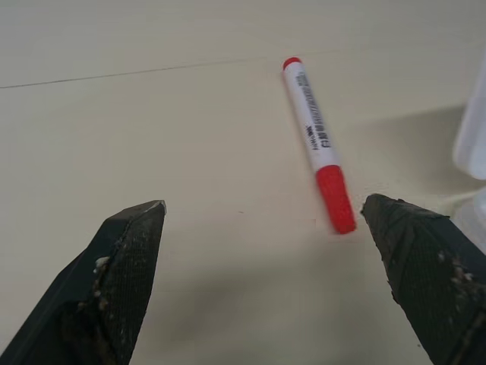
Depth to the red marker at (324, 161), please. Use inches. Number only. 6.3
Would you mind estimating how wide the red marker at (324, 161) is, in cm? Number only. 1.3
